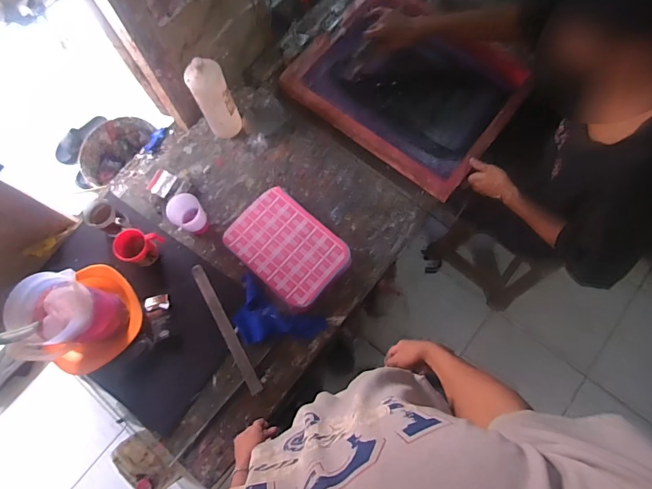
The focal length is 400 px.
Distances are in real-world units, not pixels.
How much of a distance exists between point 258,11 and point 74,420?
6.154ft

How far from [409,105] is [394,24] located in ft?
0.693

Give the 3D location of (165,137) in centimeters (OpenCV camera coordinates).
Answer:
(-52.7, -34.9, 130.9)

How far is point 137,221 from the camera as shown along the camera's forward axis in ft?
3.380

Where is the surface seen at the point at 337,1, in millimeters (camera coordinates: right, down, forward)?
(36, -743, 1220)

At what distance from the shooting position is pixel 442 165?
43.22 inches

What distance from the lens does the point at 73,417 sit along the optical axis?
180.9 centimetres

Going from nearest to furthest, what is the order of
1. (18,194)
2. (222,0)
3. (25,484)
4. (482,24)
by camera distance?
(18,194) → (222,0) → (482,24) → (25,484)

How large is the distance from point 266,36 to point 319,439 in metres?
1.291

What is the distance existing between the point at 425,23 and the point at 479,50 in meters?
0.220

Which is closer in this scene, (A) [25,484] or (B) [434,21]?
(B) [434,21]

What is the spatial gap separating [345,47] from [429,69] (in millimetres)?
260

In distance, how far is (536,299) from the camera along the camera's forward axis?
1686 millimetres

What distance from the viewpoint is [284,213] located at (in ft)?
3.323

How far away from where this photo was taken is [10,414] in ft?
5.488

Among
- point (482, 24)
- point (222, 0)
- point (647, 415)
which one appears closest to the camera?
point (222, 0)

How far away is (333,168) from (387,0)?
59.2 cm

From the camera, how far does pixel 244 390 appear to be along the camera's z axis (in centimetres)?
91.0

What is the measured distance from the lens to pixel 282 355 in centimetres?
92.9

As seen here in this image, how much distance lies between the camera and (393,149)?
3.391 ft

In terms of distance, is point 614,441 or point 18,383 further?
point 18,383

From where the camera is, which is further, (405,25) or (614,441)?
(405,25)

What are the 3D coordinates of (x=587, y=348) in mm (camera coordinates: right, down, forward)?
(1072, 424, 1632)
